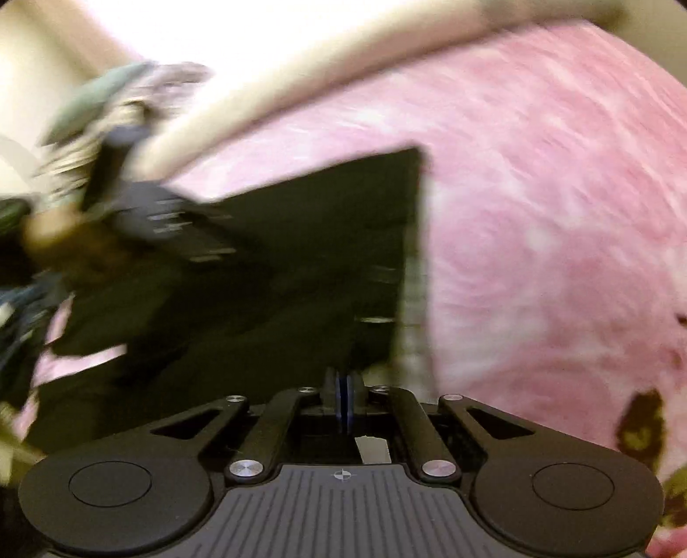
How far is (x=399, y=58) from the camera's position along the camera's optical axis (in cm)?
35.1

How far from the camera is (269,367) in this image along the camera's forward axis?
193mm

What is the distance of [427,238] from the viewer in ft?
0.72

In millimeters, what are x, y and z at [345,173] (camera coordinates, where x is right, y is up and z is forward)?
(2, 94, 277)

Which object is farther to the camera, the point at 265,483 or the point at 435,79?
the point at 435,79

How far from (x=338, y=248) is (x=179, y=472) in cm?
20.2

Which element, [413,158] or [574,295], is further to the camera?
[413,158]

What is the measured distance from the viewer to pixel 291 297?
9.30 inches

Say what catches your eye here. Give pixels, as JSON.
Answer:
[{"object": "trousers", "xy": [299, 263]}]

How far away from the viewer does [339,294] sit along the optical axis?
0.22 meters

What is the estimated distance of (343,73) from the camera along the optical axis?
1.235 feet

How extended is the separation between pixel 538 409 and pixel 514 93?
0.27 m

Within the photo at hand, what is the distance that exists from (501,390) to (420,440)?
4.71 inches

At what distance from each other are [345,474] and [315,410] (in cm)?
3.7

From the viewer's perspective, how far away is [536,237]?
0.18 metres

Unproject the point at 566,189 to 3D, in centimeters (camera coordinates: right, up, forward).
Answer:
(16.1, 6.7, 18.7)

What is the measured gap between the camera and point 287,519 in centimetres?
4.1
